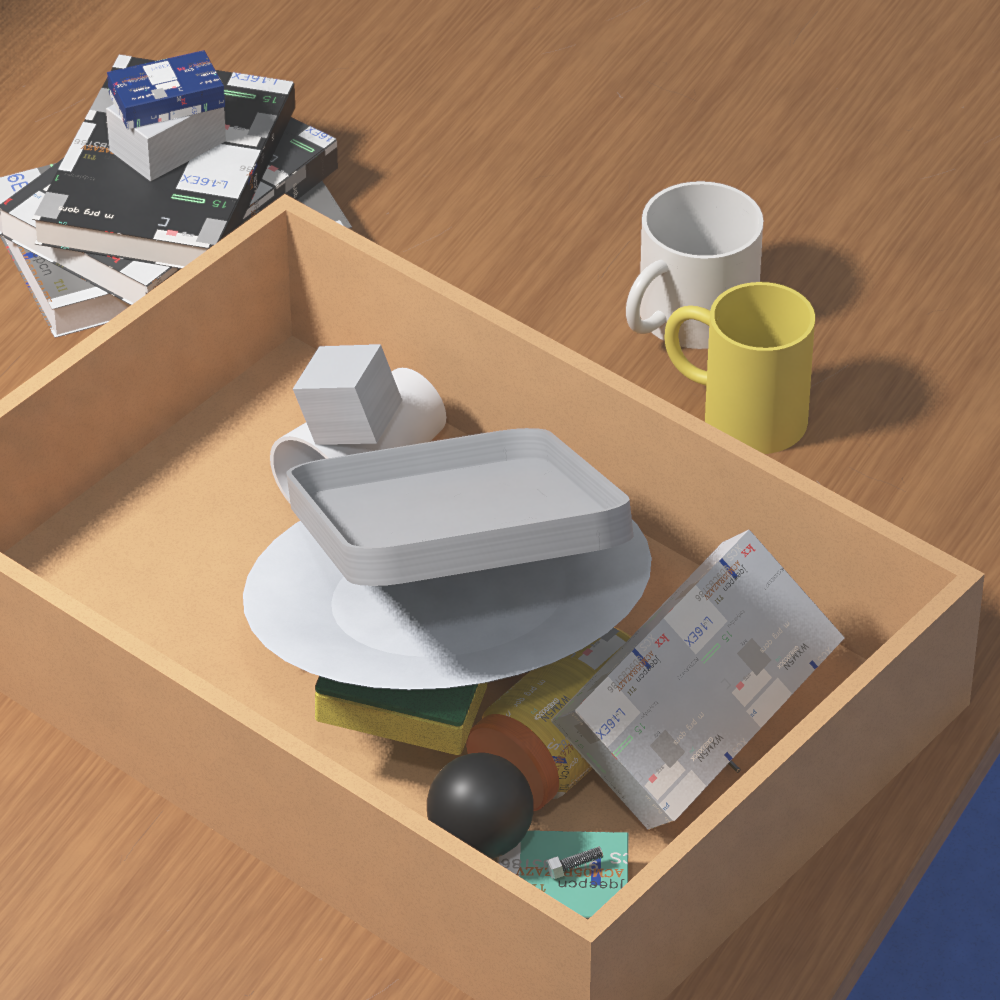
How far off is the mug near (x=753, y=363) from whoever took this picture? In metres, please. 2.78
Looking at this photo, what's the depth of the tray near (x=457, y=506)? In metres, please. 2.59
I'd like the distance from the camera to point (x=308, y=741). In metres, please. 2.63
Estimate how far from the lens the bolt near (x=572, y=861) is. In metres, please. 2.51
